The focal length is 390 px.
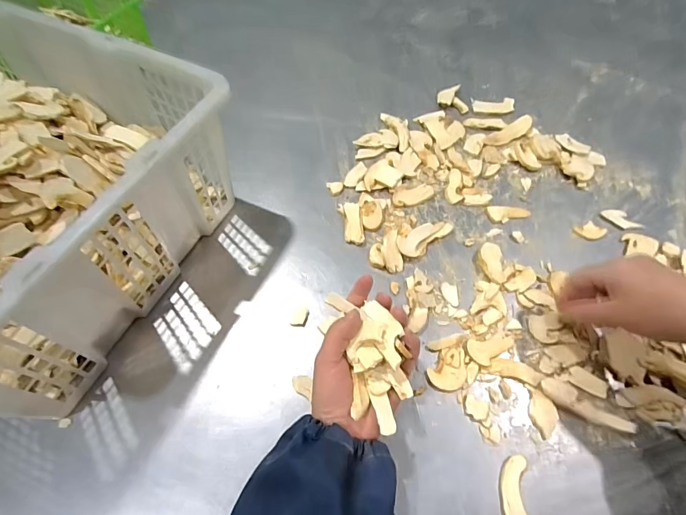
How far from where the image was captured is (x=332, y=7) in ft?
2.34

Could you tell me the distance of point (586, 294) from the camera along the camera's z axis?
0.36 m

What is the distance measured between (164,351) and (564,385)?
15.17 inches

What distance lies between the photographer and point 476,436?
1.161ft

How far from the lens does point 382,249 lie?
0.44m

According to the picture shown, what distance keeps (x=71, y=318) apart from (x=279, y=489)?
215 millimetres

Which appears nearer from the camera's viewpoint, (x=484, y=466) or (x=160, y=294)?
(x=484, y=466)

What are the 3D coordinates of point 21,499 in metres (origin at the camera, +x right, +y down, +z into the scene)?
(-0.265, 0.200, 0.325)

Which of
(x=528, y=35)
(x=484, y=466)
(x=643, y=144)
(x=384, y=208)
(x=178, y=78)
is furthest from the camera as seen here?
(x=528, y=35)

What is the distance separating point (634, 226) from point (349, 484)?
1.423 ft

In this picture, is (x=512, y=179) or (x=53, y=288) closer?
(x=53, y=288)

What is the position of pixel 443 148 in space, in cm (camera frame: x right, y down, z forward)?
(13.4, -14.6, 52.7)

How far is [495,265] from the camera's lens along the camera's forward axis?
43.2cm

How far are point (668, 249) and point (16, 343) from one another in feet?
2.06

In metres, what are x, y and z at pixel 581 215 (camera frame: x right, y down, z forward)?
(0.287, -0.050, 0.475)

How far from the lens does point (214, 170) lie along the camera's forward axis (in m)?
0.41

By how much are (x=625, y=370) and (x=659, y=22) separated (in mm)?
666

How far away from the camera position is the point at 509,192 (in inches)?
19.61

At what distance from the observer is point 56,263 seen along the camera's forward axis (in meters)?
0.27

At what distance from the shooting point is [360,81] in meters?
0.60

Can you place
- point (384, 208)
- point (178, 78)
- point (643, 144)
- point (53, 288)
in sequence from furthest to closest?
point (643, 144) > point (384, 208) > point (178, 78) > point (53, 288)

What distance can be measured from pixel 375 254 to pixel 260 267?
131mm

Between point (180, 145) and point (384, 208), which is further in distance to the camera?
point (384, 208)
